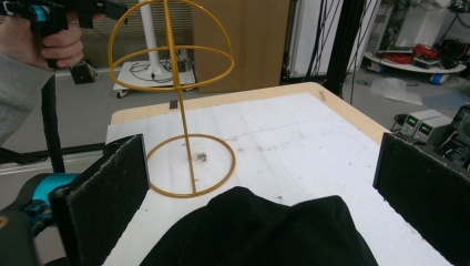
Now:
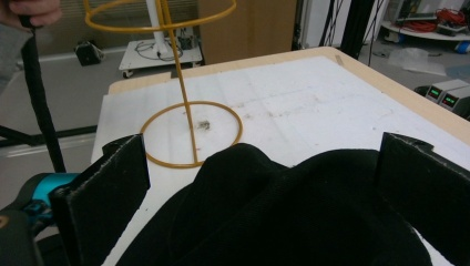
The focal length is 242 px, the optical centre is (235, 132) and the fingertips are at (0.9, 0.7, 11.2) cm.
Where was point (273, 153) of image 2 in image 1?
[262, 185]
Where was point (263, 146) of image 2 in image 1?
[253, 179]
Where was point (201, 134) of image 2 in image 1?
[198, 166]
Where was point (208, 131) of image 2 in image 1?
[205, 163]
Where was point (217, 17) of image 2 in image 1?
[219, 78]
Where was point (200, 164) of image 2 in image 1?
[198, 195]
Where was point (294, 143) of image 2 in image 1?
[280, 176]
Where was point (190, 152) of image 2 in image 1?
[189, 182]
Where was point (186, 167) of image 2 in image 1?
[186, 197]
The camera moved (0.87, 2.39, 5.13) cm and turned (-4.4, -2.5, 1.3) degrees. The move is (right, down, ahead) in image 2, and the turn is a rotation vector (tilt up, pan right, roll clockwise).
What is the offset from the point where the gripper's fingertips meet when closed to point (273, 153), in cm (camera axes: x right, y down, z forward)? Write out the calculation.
Match in image 1: (262, 185)
Lens distortion: small
Without the rotation = (262, 185) rotated by (4.4, 2.5, -1.3) degrees = (273, 165)
Parallax in y = 165 - 153 = 12 px
Pixels from centre = 165 - 132 = 33 px
Depth = (focal length * move down - pixels from centre * move ahead) / parallax = (242 * 2.39 - 33 * 5.13) / 12 = (578.38 - 169.29) / 12 = 409.09 / 12 = 34.1 cm
Right of the camera = (x - centre x) * depth / focal length = (273 - 235) * 34.1 / 242 = 5.4 cm
Down from the camera = (y - centre y) * depth / focal length = (153 - 132) * 34.1 / 242 = 3.0 cm
Offset = (right, down, depth) - fingertips = (5.4, 3.0, 34.1) - (0.9, 0.7, 11.2) = (4.5, 2.3, 22.9) cm
Would the fingertips close on that exact spot? no
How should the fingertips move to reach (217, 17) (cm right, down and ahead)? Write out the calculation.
Match in image 1: (219, 78)
Lens distortion: small
Without the rotation = (219, 78) rotated by (4.4, 2.5, -1.3) degrees = (228, 59)
Parallax in y = 59 - 17 = 42 px
Pixels from centre = 59 - 132 = -73 px
Depth = (focal length * move down - pixels from centre * move ahead) / parallax = (242 * 2.39 - (-73) * 5.13) / 42 = (578.38 - (-374.49)) / 42 = 952.87 / 42 = 22.7 cm
Right of the camera = (x - centre x) * depth / focal length = (217 - 235) * 22.7 / 242 = -1.7 cm
Down from the camera = (y - centre y) * depth / focal length = (17 - 132) * 22.7 / 242 = -10.8 cm
Offset = (right, down, depth) - fingertips = (-1.7, -10.8, 22.7) - (0.9, 0.7, 11.2) = (-2.6, -11.5, 11.5) cm
Would the fingertips close on that exact spot? no
